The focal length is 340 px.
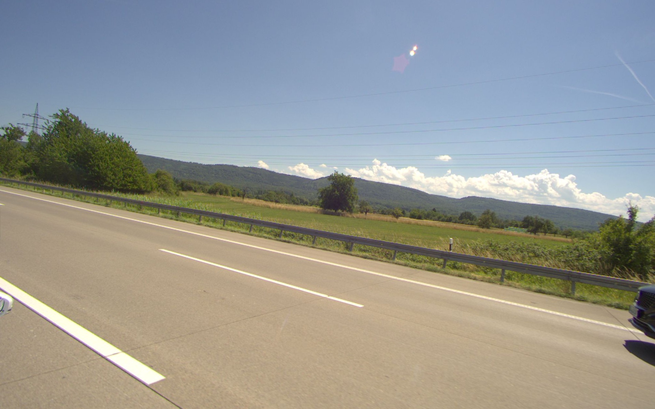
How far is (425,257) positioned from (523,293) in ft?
20.3

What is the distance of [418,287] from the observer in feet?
28.0

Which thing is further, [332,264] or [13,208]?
[13,208]

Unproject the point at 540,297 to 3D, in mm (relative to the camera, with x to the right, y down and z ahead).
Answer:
(5930, 2268, 9420)

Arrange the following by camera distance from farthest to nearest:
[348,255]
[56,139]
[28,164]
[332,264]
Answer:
[28,164] → [56,139] → [348,255] → [332,264]

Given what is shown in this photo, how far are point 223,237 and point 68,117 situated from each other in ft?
181

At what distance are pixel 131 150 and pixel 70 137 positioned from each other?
899cm

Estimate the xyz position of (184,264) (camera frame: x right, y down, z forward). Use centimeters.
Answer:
(-317, 108, 740)

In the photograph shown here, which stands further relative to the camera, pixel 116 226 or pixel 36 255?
pixel 116 226

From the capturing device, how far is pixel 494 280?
36.3 feet

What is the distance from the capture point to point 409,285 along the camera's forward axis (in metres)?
8.63

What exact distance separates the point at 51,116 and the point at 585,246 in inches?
2780

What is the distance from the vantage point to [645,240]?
15199 millimetres

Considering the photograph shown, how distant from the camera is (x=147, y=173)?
6101 centimetres

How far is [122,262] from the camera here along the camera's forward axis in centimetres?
676

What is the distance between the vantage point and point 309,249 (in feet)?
46.2

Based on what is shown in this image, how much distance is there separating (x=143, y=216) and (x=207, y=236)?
26.3ft

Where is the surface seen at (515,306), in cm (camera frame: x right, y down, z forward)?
(425, 204, 765)

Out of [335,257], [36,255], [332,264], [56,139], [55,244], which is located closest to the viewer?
[36,255]

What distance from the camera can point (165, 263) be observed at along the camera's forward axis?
23.7 ft

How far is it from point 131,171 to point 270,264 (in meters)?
54.9

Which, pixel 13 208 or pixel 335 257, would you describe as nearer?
pixel 335 257

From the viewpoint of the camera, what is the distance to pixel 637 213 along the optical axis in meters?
16.0
